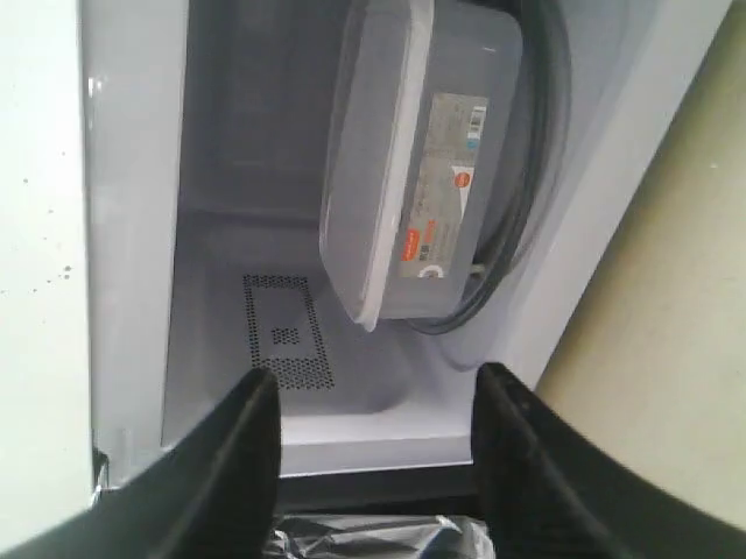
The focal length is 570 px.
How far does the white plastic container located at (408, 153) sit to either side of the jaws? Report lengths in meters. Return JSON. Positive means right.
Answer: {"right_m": 0.019}
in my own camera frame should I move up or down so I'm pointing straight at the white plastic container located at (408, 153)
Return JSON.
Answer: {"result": "up"}
